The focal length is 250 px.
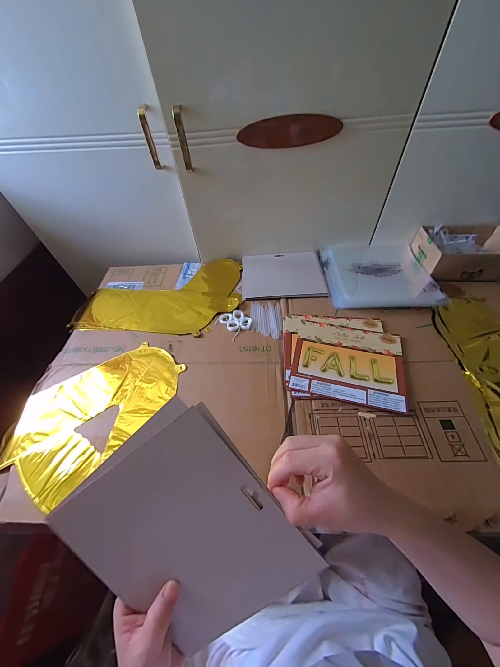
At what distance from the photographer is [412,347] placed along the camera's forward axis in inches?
19.03

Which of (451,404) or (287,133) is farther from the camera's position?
(287,133)

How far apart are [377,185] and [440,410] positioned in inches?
19.81

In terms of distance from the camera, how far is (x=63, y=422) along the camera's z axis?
1.433 ft

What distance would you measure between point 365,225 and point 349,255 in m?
0.08

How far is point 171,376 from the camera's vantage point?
47.6 cm

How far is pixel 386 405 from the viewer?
0.41 meters

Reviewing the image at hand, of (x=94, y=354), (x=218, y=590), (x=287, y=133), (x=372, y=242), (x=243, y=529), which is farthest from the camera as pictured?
(x=372, y=242)

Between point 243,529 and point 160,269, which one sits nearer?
point 243,529

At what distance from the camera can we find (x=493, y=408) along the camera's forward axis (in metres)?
0.41

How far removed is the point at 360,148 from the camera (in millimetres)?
558

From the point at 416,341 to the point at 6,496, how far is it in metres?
0.75

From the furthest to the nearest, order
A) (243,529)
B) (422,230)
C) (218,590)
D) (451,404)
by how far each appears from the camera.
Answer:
(422,230) → (451,404) → (243,529) → (218,590)

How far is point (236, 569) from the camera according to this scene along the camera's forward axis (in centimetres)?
33.7

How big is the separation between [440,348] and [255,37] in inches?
29.99

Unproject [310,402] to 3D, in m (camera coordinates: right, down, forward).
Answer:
(0.105, 0.121, 0.433)

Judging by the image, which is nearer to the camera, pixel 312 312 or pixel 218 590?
pixel 218 590

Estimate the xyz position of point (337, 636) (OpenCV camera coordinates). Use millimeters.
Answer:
(123, 428, 351)

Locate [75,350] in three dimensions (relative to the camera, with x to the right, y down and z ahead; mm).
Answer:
(-380, 36, 541)

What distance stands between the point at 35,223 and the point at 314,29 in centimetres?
82.4

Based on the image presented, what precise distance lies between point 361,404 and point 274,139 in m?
0.52

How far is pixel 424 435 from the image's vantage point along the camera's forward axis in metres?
0.40

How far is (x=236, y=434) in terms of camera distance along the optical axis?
420 millimetres
